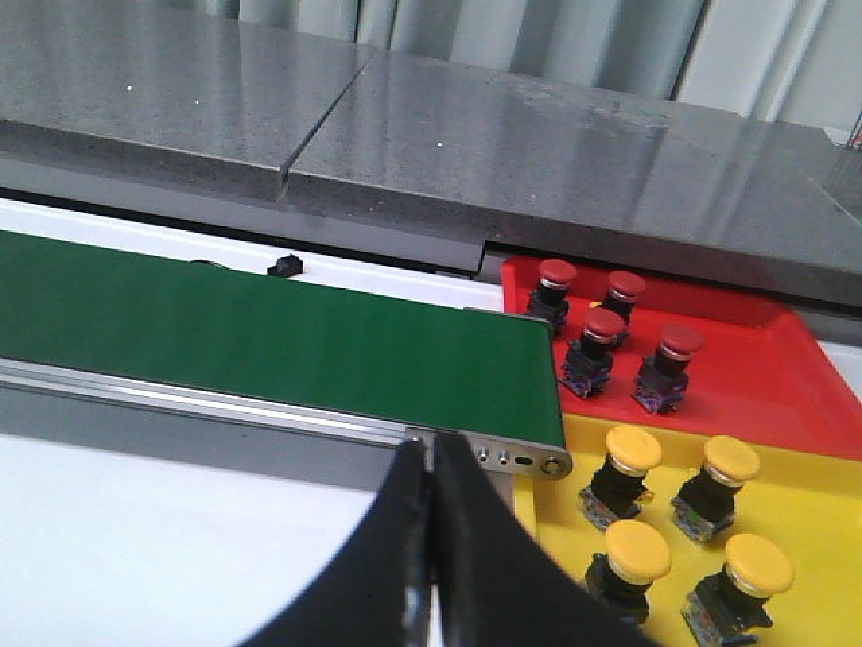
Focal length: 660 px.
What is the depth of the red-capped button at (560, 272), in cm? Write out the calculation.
Physical size ≈ 3.6 cm
Edges: (539, 264), (574, 278)
Size in the image = √((574 − 539)² + (278 − 264)²) = 38 px
Depth = focal length × physical size ÷ size in the image = 660 × 3.6 ÷ 38 = 62.5 cm
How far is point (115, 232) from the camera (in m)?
0.719
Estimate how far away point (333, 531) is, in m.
0.449
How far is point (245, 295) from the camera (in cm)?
53.6
